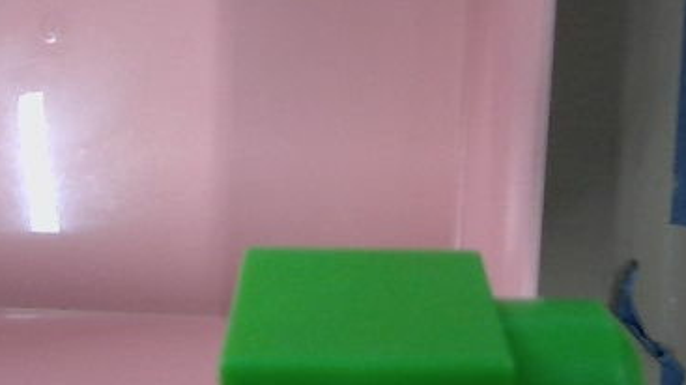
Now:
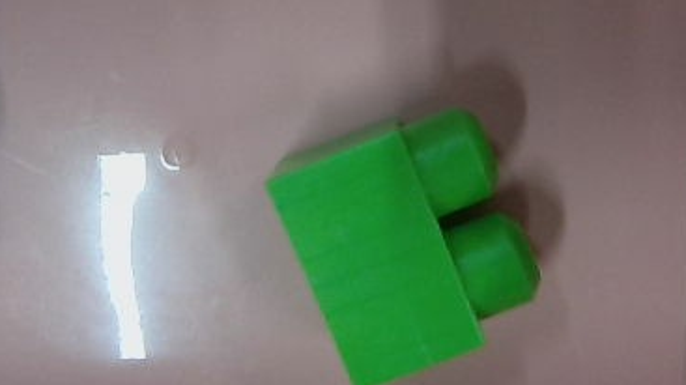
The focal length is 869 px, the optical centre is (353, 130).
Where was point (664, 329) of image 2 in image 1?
[438, 178]
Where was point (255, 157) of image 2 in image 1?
[116, 34]
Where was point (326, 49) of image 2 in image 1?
out of view
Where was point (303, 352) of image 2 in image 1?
[154, 194]
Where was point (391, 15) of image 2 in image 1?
out of view
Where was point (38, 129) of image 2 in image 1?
out of view
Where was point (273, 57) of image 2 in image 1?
out of view
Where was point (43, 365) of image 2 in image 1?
out of view
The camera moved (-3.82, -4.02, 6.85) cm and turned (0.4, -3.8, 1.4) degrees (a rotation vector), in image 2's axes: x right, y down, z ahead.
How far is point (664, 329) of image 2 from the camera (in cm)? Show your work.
Match in image 1: (438, 178)
Lens distortion: small
With the camera's turn undone = (438, 178) rotated by (-0.4, 3.8, -1.4) degrees = (498, 182)
Disparity in x = 498 − 664 = -166 px
Pixels from centre = 498 − 353 = 145 px
Depth = (focal length × move right − pixels from centre × move ahead) ÷ disparity = (869 × (-3.82) − 145 × 6.85) ÷ (-166) = (-3319.58 − 993.25) ÷ (-166) = -4312.83 ÷ (-166) = 26.0 cm
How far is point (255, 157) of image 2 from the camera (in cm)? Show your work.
Match in image 1: (116, 34)
Lens distortion: small
With the camera's turn undone = (116, 34) rotated by (-0.4, 3.8, -1.4) degrees = (175, 47)
Disparity in y = 47 − 157 = -110 px
Pixels from centre = 47 − 130 = -83 px
Depth = (focal length × move down − pixels from centre × move ahead) ÷ disparity = (869 × (-4.02) − (-83) × 6.85) ÷ (-110) = (-3493.38 − (-568.55)) ÷ (-110) = -2924.83 ÷ (-110) = 26.6 cm
